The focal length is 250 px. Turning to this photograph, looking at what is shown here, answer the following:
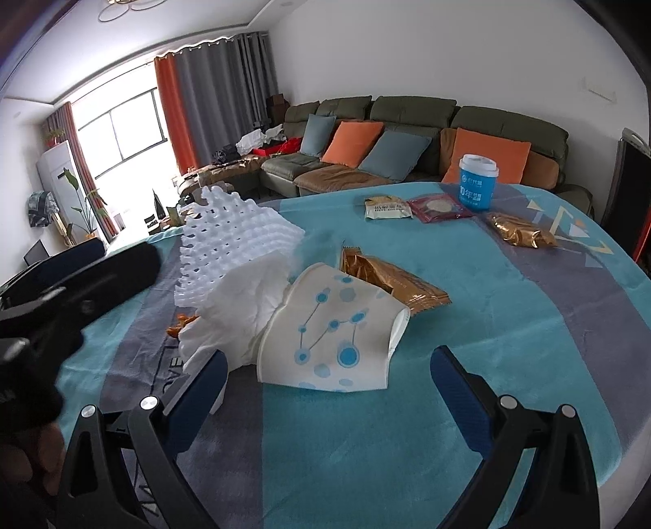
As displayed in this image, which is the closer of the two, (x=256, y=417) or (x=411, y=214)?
(x=256, y=417)

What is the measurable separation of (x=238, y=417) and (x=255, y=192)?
245.3cm

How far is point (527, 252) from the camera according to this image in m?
0.221

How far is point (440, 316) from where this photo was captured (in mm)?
179

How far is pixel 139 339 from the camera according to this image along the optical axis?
0.193 meters

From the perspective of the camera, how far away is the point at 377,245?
26.2 centimetres

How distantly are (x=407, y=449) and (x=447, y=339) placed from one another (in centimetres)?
8.4

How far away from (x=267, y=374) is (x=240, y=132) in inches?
153.84

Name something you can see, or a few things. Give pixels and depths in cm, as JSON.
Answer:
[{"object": "crumpled white tissue", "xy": [240, 309], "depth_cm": 15.4}, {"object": "gold wrapper", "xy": [391, 281], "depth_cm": 17.9}, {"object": "red packet", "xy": [440, 208], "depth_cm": 30.8}, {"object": "blue lidded cup", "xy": [478, 181], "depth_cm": 27.6}, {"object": "cream packet", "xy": [387, 208], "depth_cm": 31.0}, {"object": "green sofa", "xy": [408, 127], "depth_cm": 135.0}]

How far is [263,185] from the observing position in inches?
88.52

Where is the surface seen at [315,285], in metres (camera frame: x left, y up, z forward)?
(0.008, -0.002, 0.167)

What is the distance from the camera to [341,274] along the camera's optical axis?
170 mm

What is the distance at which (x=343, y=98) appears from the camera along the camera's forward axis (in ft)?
6.037

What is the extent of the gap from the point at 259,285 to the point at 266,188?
230.3cm

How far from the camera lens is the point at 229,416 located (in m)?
0.139

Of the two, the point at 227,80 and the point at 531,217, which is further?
the point at 227,80

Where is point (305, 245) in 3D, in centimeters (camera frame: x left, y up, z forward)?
(2.5, 4.0, 27.8)

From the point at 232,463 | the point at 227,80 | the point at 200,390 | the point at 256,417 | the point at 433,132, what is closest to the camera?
the point at 200,390
